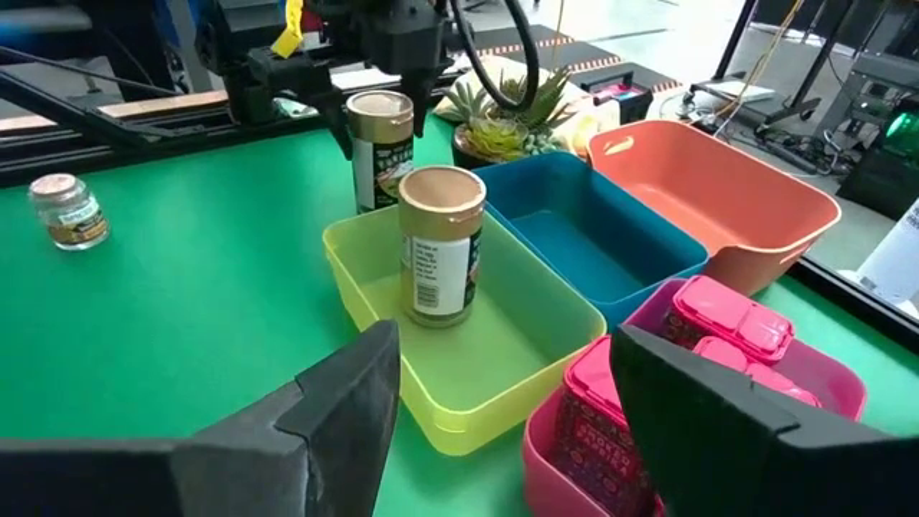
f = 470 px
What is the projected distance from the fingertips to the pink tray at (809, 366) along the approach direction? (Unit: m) 0.151 metres
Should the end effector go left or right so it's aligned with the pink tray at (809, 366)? right
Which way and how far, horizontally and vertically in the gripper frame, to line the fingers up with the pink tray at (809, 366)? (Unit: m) 0.203 metres right, 0.106 metres down
